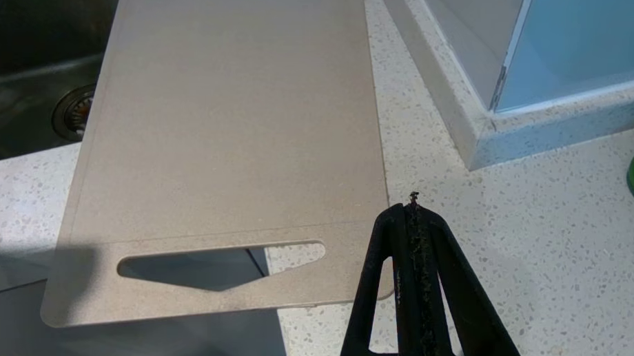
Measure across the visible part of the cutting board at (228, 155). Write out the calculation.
Real size ≈ 24.8 cm
Edges: (80, 155), (381, 155)
Size in the image = 381 - 80 = 301 px
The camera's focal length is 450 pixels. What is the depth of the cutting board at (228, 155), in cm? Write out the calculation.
Depth = focal length * real size / size in the image = 450 * 24.8 / 301 = 37.1 cm
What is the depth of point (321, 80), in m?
0.39
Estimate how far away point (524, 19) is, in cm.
25.2
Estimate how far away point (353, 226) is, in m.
0.33
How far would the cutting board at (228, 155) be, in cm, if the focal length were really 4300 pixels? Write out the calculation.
Depth = focal length * real size / size in the image = 4300 * 24.8 / 301 = 354.3 cm
